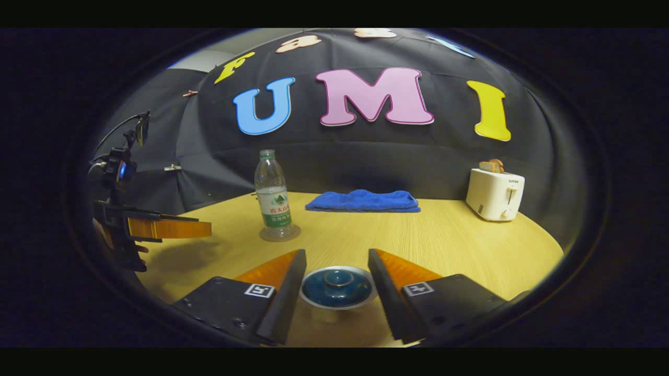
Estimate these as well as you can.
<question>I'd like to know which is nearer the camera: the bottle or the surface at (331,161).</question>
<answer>the bottle</answer>
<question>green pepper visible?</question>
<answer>no</answer>
